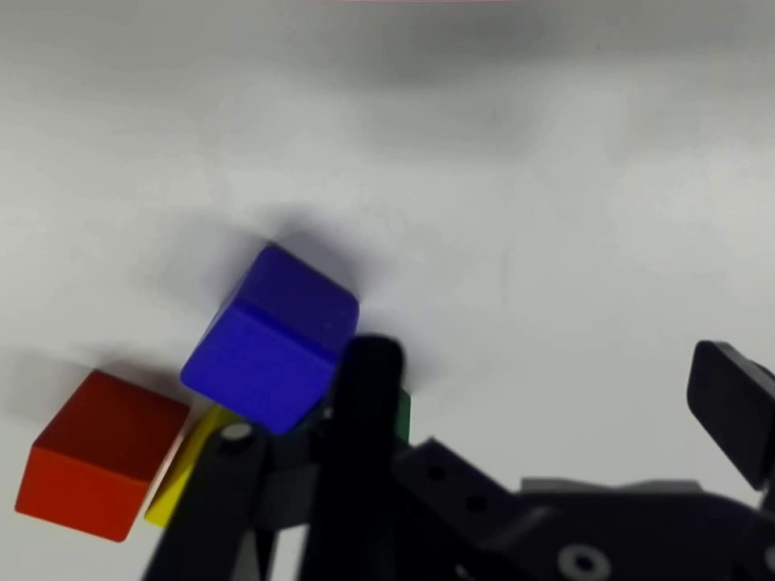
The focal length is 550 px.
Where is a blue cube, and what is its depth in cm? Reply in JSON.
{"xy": [268, 348], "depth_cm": 20.6}
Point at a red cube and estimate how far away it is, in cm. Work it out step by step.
Location: (100, 457)
Edges: (42, 432), (152, 480)
Size in the image = √((152 − 42)² + (480 − 432)²) = 120 px
Real size ≈ 5.1 cm
Depth = focal length × real size ÷ size in the image = 550 × 5.1 ÷ 120 = 23.4 cm
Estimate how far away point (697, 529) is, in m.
0.08
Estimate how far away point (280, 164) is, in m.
0.22
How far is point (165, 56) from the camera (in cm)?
20.2
